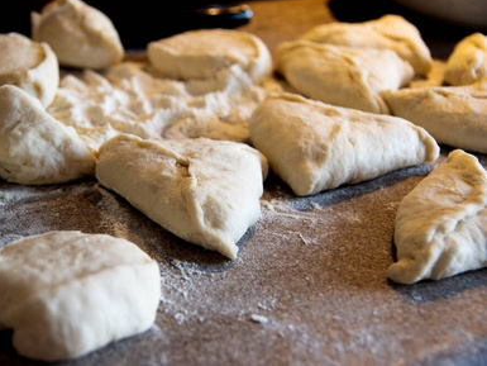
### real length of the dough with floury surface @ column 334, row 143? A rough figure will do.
close to 12 cm

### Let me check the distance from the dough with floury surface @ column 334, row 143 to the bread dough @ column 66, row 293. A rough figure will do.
Estimated: 20 cm.

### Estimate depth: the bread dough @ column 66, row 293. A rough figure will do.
It's about 40 cm away.

